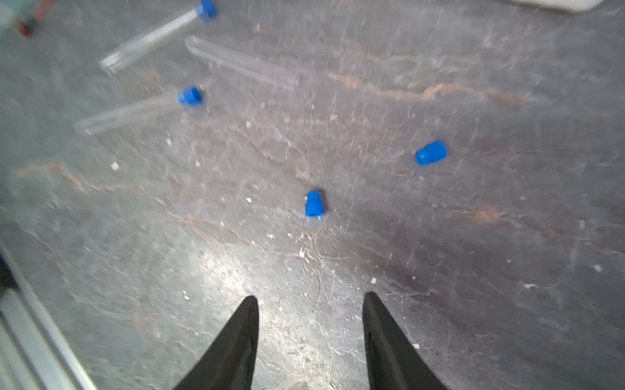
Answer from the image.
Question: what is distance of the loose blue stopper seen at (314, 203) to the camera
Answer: 19.4 centimeters

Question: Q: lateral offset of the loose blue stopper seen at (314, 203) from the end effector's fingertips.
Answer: Right 0.4 centimeters

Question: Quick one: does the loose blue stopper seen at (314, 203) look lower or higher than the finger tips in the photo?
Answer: Higher

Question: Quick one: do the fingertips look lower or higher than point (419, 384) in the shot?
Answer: Higher

